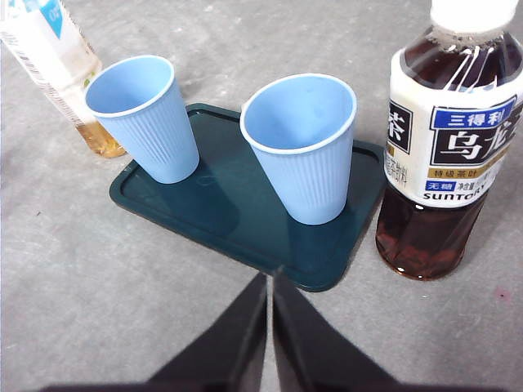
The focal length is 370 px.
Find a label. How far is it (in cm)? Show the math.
Location: (449, 139)
Endpoints: (388, 123), (508, 146)
Apparent span = √((508 − 388)² + (146 − 123)²) = 122 px
Physical span ≈ 5.8 cm
Depth = focal length × physical span / apparent span = 370 × 5.8 / 122 = 17.6 cm
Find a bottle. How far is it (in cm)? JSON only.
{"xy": [38, 32], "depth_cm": 33.2}
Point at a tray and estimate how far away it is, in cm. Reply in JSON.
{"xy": [225, 207], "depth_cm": 35.9}
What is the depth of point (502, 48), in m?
0.150
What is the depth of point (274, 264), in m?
0.311
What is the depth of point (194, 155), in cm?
38.9
